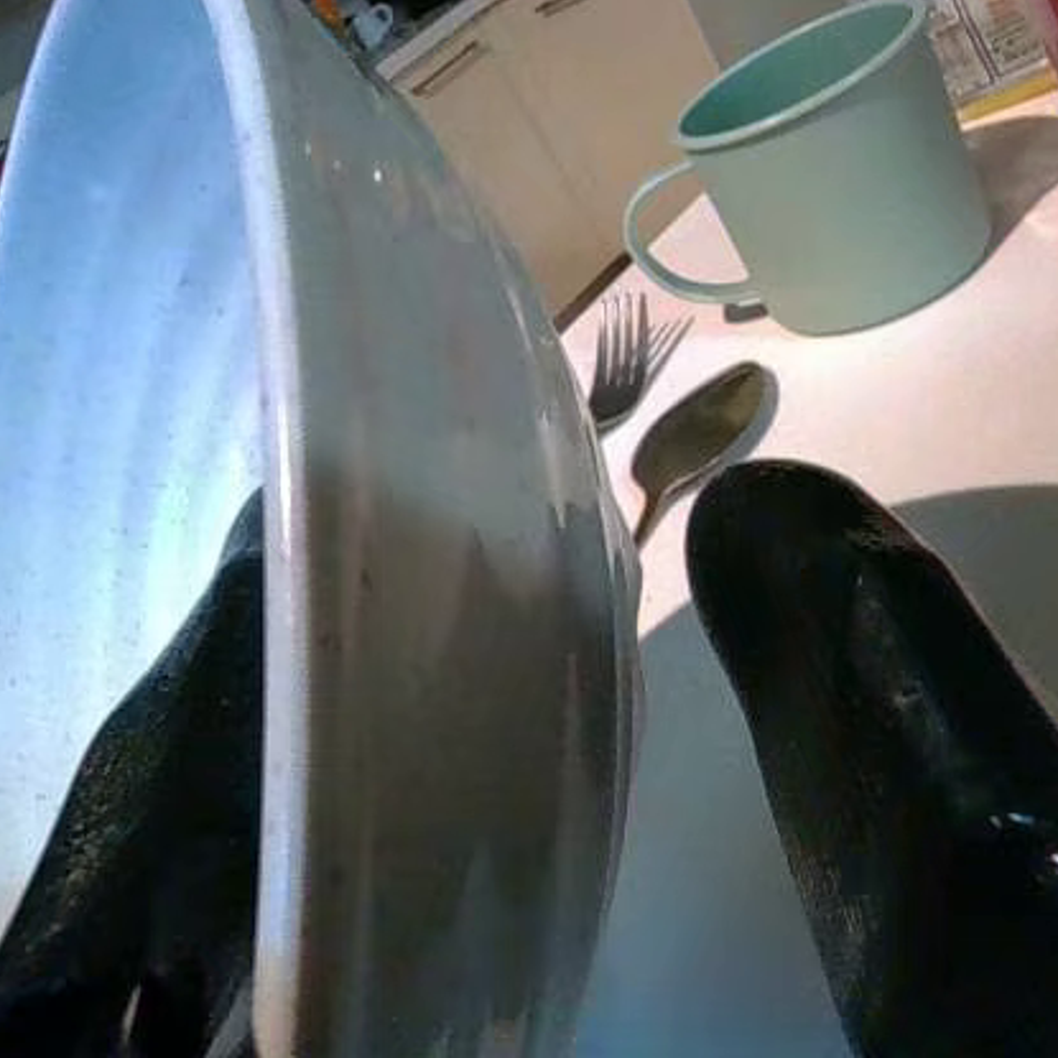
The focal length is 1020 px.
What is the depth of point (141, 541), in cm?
19.2
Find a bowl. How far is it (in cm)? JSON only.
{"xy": [121, 421], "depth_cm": 18.8}
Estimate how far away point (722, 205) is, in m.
0.340
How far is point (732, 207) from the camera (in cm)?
33.5
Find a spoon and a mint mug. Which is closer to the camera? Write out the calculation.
Spoon: pixel (692, 434), depth ≈ 34.0 cm
Mint mug: pixel (832, 179), depth ≈ 30.6 cm
Compare the depths: 30.6 < 34.0
Closer to the camera: mint mug
